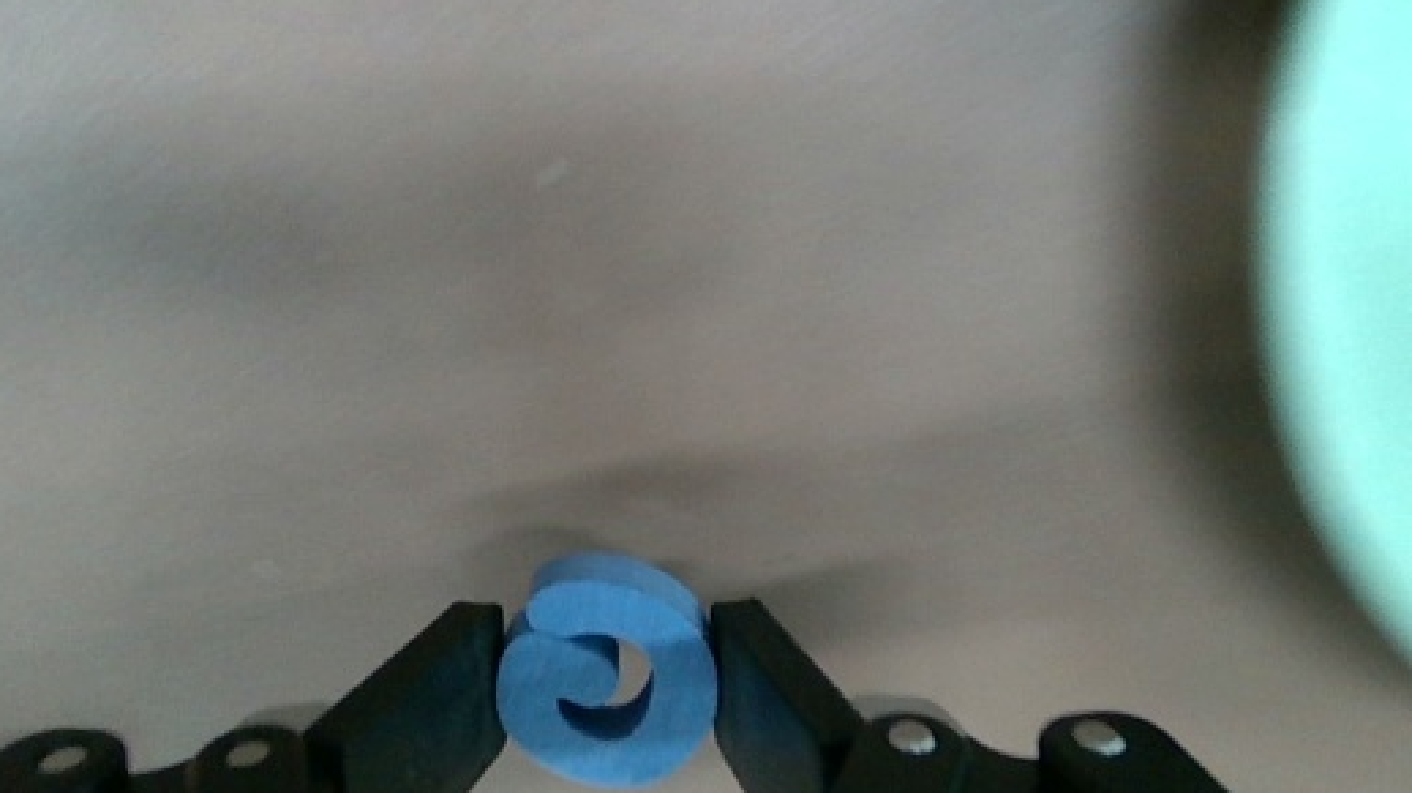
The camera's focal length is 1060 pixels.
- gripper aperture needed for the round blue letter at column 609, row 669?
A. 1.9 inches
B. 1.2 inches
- B
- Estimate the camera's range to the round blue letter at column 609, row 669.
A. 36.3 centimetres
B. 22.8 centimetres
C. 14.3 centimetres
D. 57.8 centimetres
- C
